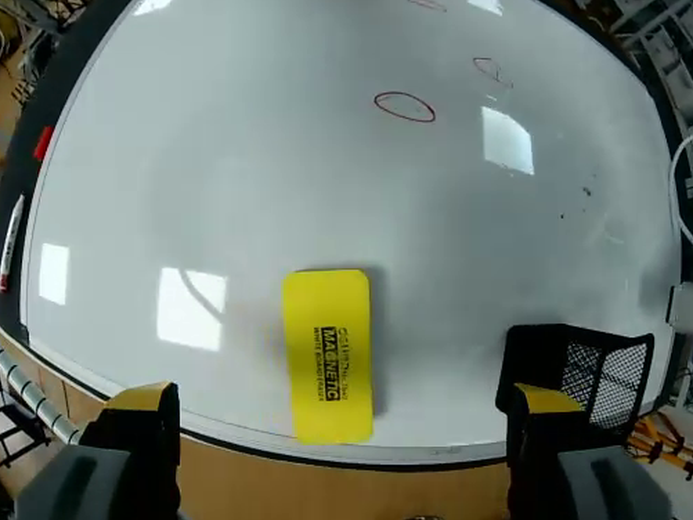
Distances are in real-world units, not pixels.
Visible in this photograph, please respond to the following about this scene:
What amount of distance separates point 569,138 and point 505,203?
0.129 m

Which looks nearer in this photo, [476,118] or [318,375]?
[318,375]

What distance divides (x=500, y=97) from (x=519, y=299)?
0.178 meters

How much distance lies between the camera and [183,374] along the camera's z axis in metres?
0.175

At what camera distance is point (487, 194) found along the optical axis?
0.655ft

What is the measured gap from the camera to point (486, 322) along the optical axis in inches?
7.65

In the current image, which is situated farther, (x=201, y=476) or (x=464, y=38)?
(x=464, y=38)

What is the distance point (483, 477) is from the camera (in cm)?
19.5

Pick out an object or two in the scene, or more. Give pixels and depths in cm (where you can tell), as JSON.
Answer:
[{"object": "black mesh holder", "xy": [581, 365]}, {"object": "yellow eraser", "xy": [328, 354], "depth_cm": 15.9}, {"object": "whiteboard", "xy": [309, 187], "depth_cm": 19.0}]

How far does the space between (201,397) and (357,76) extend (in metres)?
0.270

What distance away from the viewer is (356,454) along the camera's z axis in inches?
7.13

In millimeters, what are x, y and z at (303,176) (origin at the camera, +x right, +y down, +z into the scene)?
(-29, -56, 190)

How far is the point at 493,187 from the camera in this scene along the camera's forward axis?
0.658 feet

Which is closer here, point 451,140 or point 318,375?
point 318,375

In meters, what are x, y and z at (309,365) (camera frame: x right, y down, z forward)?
(-0.021, 0.060, 0.158)

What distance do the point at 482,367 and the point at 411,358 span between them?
2.33 inches

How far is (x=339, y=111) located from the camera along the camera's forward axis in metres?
0.194

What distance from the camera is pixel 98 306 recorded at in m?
0.171
